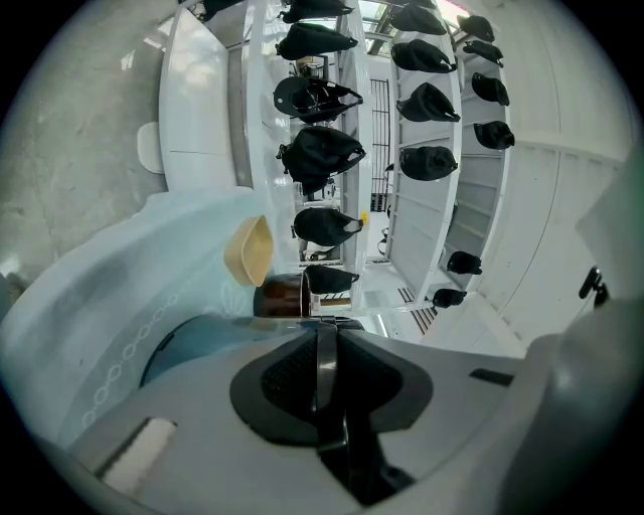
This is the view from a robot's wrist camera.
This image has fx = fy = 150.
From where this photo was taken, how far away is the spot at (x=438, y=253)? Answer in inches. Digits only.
27.2

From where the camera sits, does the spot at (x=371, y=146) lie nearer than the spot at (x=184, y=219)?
no

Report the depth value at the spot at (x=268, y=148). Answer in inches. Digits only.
19.9

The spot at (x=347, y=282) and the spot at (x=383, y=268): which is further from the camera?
spot at (x=383, y=268)

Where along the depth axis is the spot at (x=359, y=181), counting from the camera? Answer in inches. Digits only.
20.6

